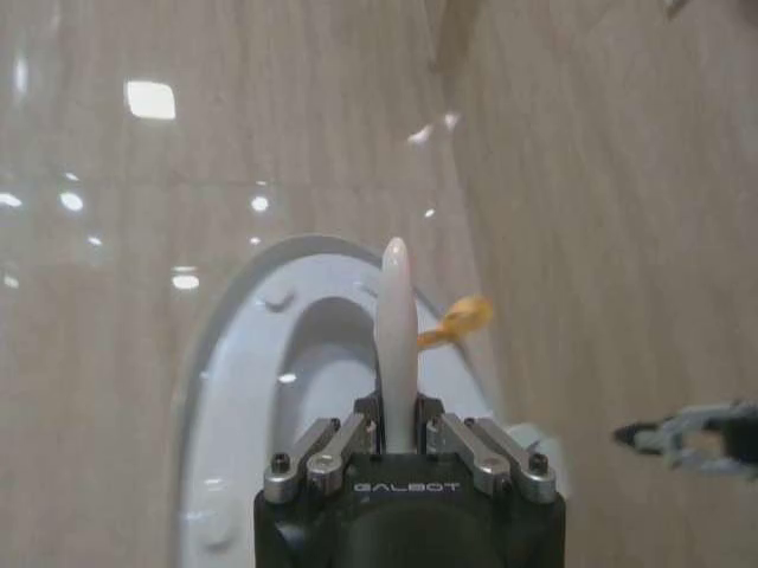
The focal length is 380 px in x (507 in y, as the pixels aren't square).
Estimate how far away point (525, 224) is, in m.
0.827
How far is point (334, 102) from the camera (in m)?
1.037
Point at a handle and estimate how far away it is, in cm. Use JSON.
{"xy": [396, 343], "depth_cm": 17.9}
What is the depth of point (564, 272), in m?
0.734
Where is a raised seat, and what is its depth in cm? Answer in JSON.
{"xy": [237, 392], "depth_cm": 41.5}
